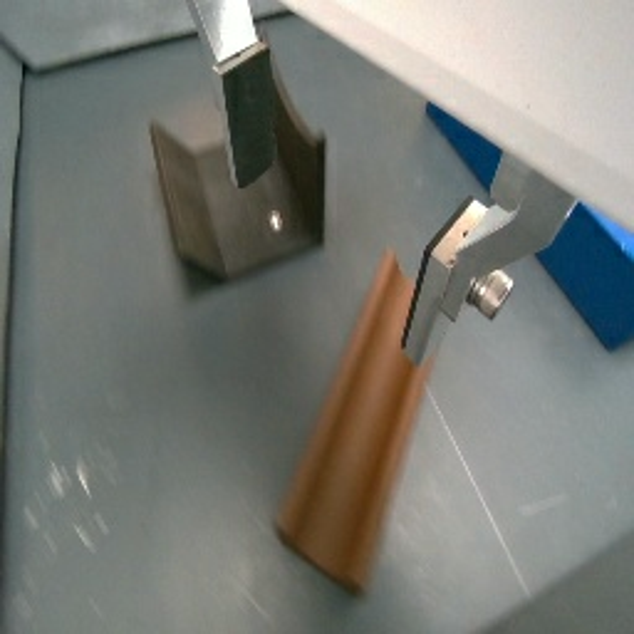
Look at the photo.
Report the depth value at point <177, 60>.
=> 16.8 inches
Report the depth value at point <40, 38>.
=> 16.1 inches
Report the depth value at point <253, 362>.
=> 10.1 inches
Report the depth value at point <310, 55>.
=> 16.9 inches
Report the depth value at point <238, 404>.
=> 9.6 inches
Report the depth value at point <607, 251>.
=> 9.5 inches
